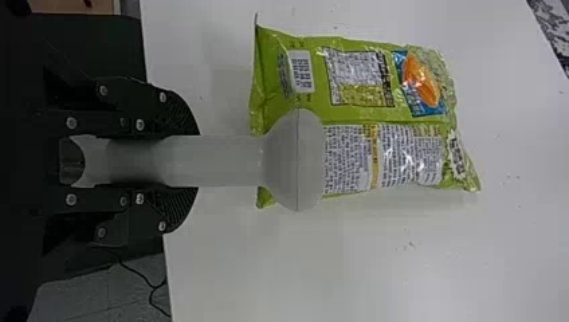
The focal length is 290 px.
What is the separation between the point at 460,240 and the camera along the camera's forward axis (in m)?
0.301

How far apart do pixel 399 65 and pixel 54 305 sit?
3.378ft

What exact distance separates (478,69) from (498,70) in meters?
0.039

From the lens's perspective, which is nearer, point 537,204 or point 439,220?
point 439,220

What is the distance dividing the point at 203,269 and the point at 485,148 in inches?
13.67

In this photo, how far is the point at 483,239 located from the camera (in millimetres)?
310

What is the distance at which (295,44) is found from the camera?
260mm

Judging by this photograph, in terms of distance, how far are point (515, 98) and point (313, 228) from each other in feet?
1.177

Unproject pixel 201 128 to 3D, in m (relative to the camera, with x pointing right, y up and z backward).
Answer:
(-0.078, 0.028, -0.261)

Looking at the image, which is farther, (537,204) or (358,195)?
(537,204)

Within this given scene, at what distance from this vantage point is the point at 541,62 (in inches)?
17.59

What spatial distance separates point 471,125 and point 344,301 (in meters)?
0.269

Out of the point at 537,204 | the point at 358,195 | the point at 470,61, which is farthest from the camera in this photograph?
the point at 470,61

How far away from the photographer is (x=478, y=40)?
0.420 meters

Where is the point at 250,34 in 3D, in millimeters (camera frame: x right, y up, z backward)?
(-41, 134, -309)

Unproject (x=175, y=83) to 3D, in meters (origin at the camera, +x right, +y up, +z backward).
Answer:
(-0.105, 0.070, -0.267)

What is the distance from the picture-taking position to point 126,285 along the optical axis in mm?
854

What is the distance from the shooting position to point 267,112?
0.254 m

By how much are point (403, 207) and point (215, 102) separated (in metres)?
0.211

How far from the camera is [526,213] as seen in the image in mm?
340

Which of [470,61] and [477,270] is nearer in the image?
[477,270]

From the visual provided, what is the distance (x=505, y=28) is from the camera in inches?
17.67

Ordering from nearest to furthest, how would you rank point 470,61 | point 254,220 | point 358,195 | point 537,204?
point 254,220 < point 358,195 < point 537,204 < point 470,61
